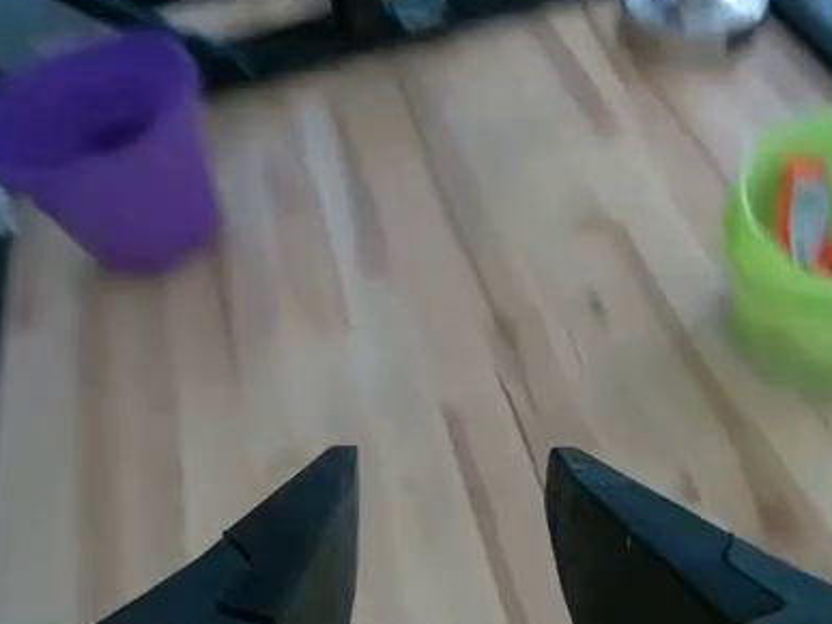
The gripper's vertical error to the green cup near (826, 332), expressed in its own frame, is 5.6 centimetres down.
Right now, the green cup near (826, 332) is 34.4 centimetres from the gripper tips.
